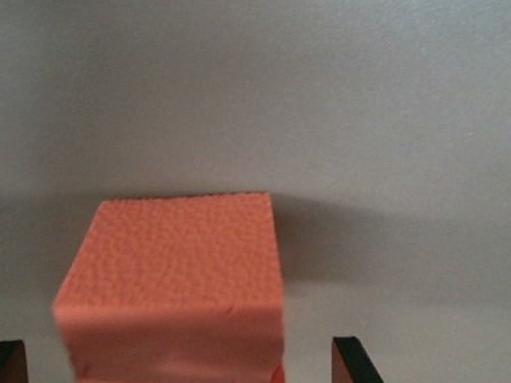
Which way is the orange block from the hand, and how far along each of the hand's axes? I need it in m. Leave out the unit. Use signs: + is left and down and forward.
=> (0.001, -0.026, -0.030)
